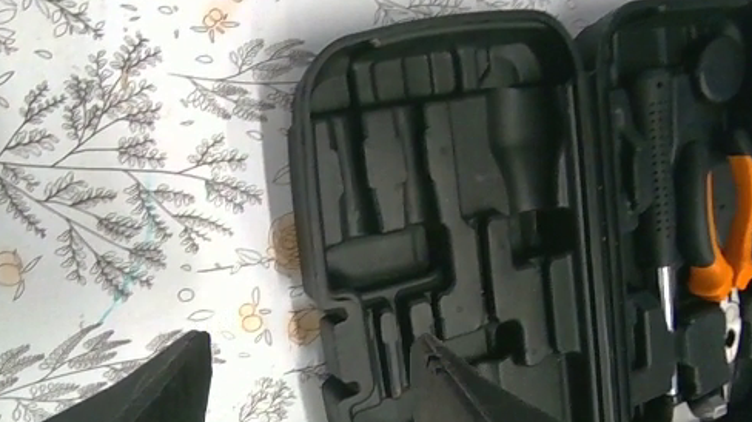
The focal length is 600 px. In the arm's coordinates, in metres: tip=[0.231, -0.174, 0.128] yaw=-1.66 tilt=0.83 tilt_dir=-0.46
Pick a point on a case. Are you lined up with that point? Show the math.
Case: at (475, 187)
Going straight down, the gripper lands at: (212, 281)
Error right in the picture ≈ 0.120 m
Error up in the picture ≈ 0.041 m
Picture right, in the arm's axes = (cos(yaw), sin(yaw)) = (cos(-1.66), sin(-1.66)) = (-0.089, -0.996)
Picture up, in the arm's axes = (-sin(yaw), cos(yaw)) = (0.996, -0.089)
Move = error right × picture right + error up × picture up = 0.120 × (-0.089, -0.996) + 0.041 × (0.996, -0.089) = (0.030, -0.123) m
New position = tip + move = (0.231, -0.174) + (0.030, -0.123) = (0.261, -0.297) m
Length of the move = √(0.030² + (-0.123)²) = 0.127 m
Lined up (within 0.02 m)? 0.127 ≥ 0.02, so no
